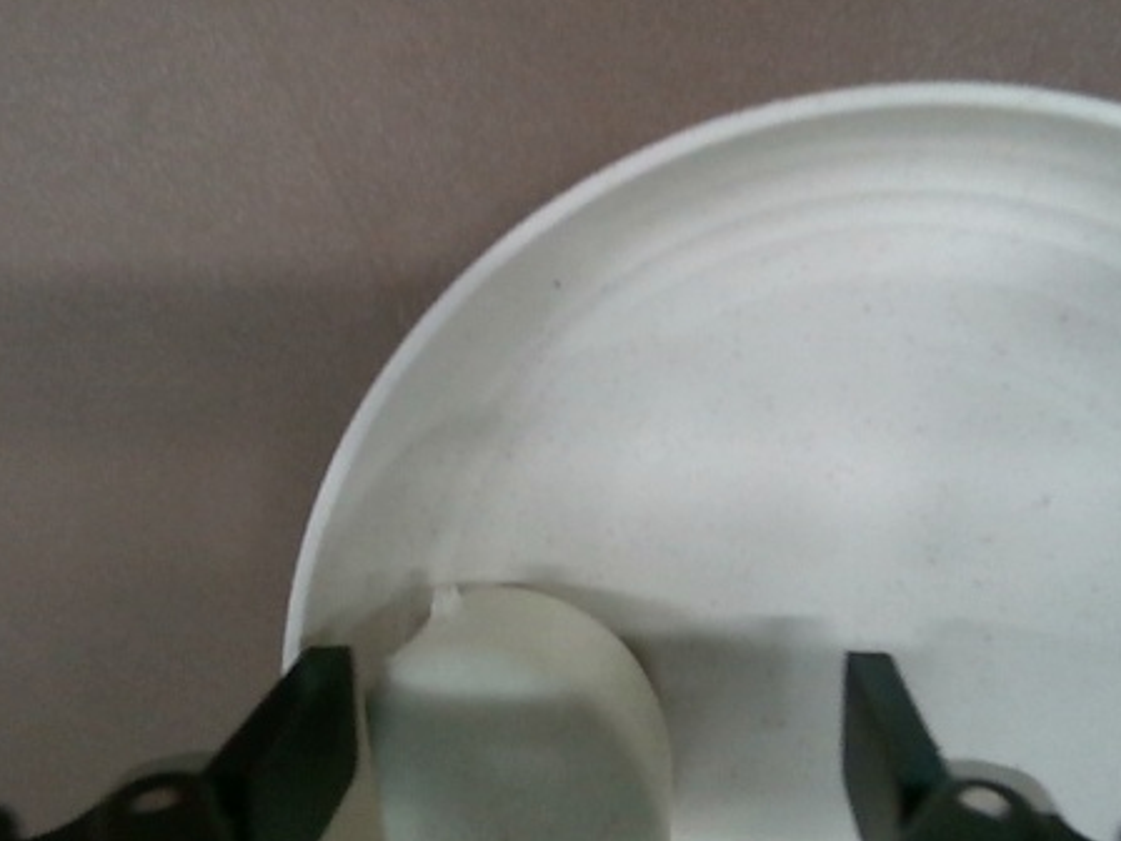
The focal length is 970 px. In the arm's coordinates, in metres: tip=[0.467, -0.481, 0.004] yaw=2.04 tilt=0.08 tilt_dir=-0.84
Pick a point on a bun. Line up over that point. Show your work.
Bun: at (514, 769)
Where the gripper would land: (597, 720)
Gap right in the image ≈ -0.009 m
Gap up in the image ≈ 0.005 m, ignoring height (the point only appears below the landing spot because of the viewpoint)
Image right, in the arm's axes = (cos(yaw), sin(yaw)) = (cos(2.04), sin(2.04)) = (-0.452, 0.892)
Image up, in the arm's axes = (-sin(yaw), cos(yaw)) = (-0.892, -0.452)
Move = gap right × image right + gap up × image up = -0.009 × (-0.452, 0.892) + 0.005 × (-0.892, -0.452) = (0.000, -0.010) m
Target = tip + move = (0.467, -0.481) + (0.000, -0.010) = (0.467, -0.491) m
Length of the move = √(0.000² + (-0.010)²) = 0.010 m
Lined up before moving (within 0.02 m)? 0.010 < 0.02, so yes
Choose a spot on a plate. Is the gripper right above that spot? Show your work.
Plate: at (977, 391)
Where the gripper would land: (597, 720)
Gap right in the image ≈ 0.062 m
Gap up in the image ≈ 0.055 m
Image right, in the arm's axes = (cos(yaw), sin(yaw)) = (cos(2.04), sin(2.04)) = (-0.452, 0.892)
Image up, in the arm's axes = (-sin(yaw), cos(yaw)) = (-0.892, -0.452)
Move = gap right × image right + gap up × image up = 0.062 × (-0.452, 0.892) + 0.055 × (-0.892, -0.452) = (-0.077, 0.030) m
Target = tip + move = (0.467, -0.481) + (-0.077, 0.030) = (0.390, -0.451) m
Length of the move = √((-0.077)² + 0.030²) = 0.083 m
Lined up (within 0.02 m)? 0.083 ≥ 0.02, so no
